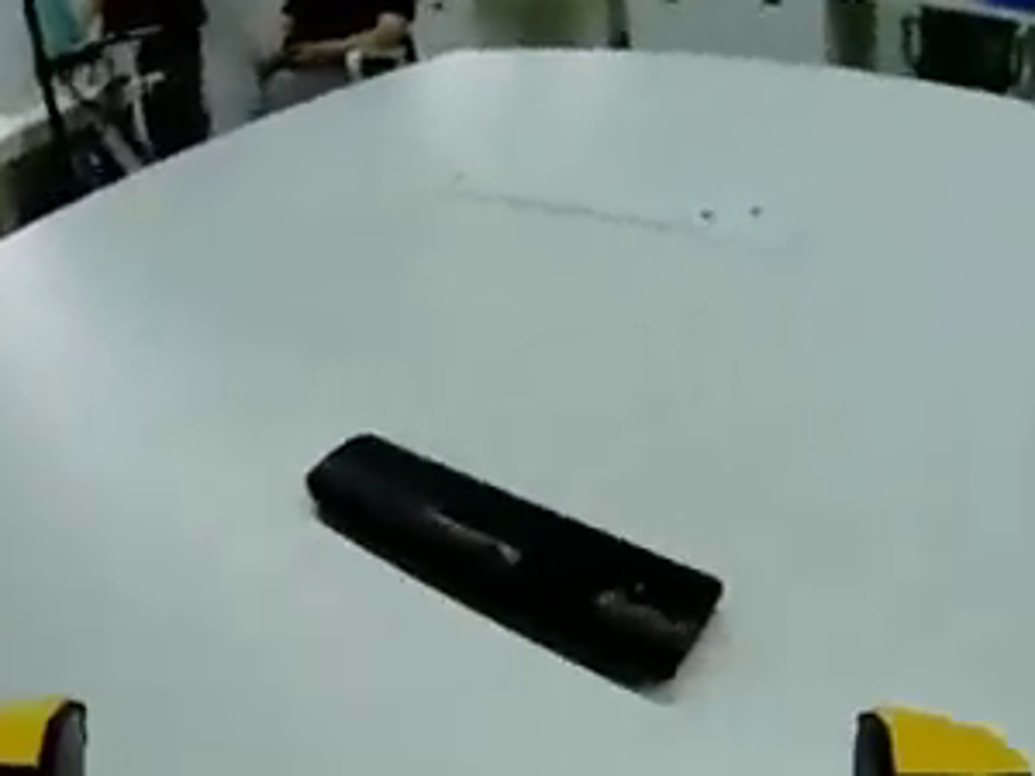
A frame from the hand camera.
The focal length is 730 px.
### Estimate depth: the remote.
21.8 centimetres

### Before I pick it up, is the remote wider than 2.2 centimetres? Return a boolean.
True

